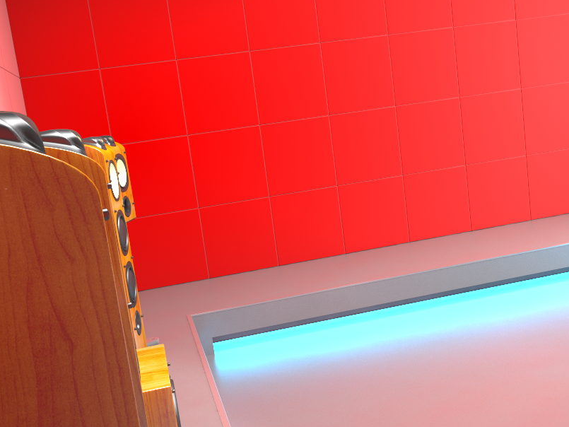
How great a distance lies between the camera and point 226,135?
4.25 m

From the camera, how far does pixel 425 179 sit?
465 centimetres

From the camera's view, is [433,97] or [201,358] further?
[433,97]

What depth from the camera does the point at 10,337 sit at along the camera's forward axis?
0.42 m

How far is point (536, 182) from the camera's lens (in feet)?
16.0

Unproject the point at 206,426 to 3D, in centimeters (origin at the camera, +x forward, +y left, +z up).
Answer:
(218, 27, -75)

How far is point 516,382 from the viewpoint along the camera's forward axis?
2791 millimetres

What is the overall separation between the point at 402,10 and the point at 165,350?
114 inches

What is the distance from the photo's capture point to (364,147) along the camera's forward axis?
4.50 metres

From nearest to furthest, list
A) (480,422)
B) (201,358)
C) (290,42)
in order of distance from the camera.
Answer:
(480,422)
(201,358)
(290,42)

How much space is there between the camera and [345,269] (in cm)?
411

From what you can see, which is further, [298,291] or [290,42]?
[290,42]

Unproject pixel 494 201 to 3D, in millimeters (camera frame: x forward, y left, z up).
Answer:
(4802, -1578, 93)

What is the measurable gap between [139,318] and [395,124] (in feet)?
8.75

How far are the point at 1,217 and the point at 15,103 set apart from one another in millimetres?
3526

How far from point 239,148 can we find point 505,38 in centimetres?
213

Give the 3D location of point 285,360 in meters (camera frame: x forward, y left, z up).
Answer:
(3.35, 0.00, -0.79)

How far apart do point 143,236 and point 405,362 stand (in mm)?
1959

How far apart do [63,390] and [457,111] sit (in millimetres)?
4519

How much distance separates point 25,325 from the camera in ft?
1.40

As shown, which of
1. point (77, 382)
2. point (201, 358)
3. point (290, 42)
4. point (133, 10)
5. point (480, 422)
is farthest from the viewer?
point (290, 42)

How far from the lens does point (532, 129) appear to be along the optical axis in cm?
481

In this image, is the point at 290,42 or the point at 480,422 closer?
the point at 480,422
